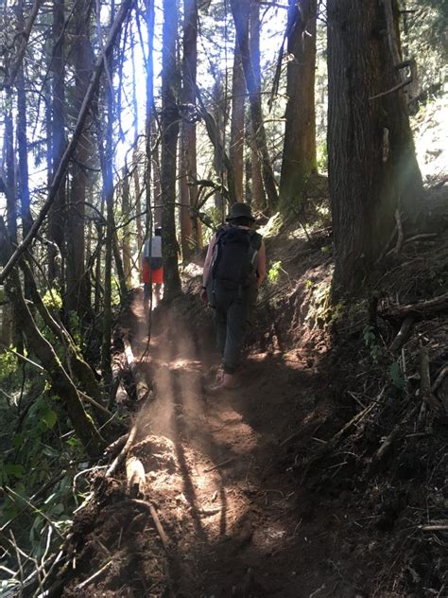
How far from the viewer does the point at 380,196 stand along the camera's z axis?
16.8 feet

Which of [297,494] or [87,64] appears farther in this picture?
[87,64]

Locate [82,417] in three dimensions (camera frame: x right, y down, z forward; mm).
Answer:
(-1241, 1042, 4270)

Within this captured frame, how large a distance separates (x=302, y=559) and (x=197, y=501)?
3.44ft

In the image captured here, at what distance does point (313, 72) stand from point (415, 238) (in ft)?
20.0

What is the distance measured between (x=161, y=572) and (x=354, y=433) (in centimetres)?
149

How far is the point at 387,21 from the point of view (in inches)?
173

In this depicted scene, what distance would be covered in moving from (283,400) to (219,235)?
81.7 inches

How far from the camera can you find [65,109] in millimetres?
6262

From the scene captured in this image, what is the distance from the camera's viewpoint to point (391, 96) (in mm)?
5199

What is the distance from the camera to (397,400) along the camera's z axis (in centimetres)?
314

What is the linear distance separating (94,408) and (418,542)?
342cm

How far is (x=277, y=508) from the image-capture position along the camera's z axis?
128 inches

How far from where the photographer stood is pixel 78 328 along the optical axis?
8.81m

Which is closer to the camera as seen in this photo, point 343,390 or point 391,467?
point 391,467

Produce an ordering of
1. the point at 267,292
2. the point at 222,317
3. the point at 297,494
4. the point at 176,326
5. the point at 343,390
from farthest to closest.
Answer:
1. the point at 176,326
2. the point at 267,292
3. the point at 222,317
4. the point at 343,390
5. the point at 297,494

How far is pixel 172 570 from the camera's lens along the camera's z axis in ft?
9.24

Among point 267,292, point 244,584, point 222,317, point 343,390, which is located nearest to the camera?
point 244,584

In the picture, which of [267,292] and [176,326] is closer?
[267,292]

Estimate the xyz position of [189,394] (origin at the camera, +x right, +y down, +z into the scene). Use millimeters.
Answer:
(-396, 1090, 5578)

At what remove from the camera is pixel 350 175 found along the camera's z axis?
17.0ft

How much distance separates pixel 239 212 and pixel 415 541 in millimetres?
4278

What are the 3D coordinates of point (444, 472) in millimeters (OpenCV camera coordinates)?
(1109, 871, 2441)
